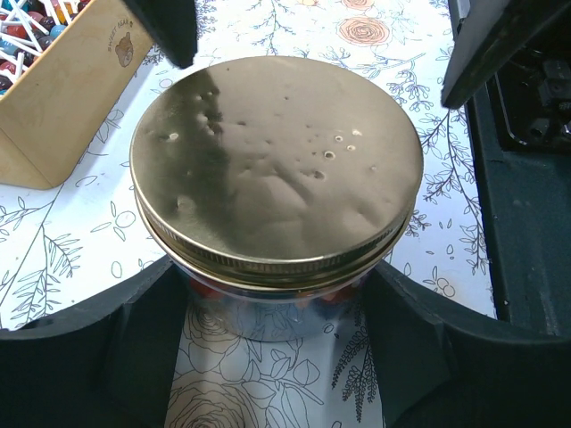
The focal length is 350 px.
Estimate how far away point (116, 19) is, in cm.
19.2
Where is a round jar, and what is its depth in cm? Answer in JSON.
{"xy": [277, 165], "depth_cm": 9.4}
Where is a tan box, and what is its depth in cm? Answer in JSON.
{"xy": [54, 111], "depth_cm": 16.1}
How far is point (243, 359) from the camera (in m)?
0.134
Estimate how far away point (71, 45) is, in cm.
16.2
